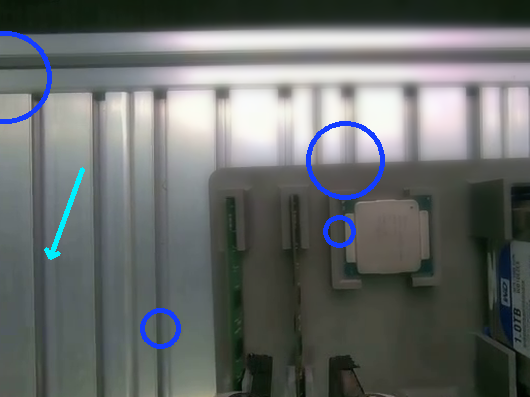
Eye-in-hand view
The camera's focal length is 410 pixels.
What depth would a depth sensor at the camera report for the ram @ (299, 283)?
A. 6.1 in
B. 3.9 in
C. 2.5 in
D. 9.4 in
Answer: D
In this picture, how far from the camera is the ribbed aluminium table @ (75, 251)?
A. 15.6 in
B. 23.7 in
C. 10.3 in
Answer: C
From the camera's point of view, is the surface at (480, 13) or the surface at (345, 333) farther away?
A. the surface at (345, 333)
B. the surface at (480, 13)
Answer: B
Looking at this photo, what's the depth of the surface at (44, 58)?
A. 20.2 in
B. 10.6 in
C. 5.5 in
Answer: B
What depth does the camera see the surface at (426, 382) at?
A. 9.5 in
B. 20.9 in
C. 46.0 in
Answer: A
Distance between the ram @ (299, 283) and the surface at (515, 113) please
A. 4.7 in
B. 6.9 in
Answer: B
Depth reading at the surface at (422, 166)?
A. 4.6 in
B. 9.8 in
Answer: B
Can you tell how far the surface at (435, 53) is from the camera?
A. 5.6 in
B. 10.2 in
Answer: B
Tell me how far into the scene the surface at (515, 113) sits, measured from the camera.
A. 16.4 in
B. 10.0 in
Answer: B
